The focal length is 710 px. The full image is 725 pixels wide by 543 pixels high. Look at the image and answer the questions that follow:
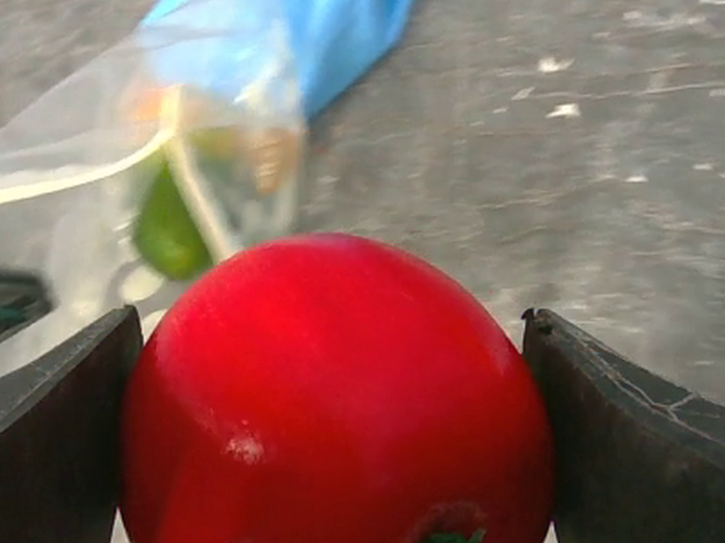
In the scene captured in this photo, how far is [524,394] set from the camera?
0.378ft

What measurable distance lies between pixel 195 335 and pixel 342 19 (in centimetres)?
27.0

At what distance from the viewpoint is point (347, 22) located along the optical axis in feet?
1.127

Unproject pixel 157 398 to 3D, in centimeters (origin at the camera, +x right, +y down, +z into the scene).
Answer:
(-3.1, 1.9, 10.8)

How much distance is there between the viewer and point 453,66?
35.7 centimetres

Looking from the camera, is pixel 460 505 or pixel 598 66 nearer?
pixel 460 505

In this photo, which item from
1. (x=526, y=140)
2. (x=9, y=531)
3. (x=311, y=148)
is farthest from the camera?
(x=311, y=148)

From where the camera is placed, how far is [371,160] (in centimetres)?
37.2

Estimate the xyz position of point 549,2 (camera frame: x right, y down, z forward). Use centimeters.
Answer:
(9.0, -13.0, 33.8)

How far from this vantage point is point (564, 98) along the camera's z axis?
0.330 m

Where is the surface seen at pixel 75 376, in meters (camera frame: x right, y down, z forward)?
(-0.044, 0.016, 0.107)

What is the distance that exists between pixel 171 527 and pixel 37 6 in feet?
1.737

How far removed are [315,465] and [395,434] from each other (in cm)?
1.2

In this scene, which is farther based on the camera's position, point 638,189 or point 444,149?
point 444,149

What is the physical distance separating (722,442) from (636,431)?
0.013 metres

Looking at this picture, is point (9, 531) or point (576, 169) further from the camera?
point (576, 169)

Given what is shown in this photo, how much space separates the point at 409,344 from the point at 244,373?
2.4cm

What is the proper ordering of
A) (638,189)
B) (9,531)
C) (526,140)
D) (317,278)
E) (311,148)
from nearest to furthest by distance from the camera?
(9,531) → (317,278) → (638,189) → (526,140) → (311,148)

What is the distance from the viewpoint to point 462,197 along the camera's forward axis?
34.7 cm

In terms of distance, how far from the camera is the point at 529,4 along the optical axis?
34.2cm

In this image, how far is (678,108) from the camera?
30.6cm

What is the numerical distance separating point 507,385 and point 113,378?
0.222ft

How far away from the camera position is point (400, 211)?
1.186 feet
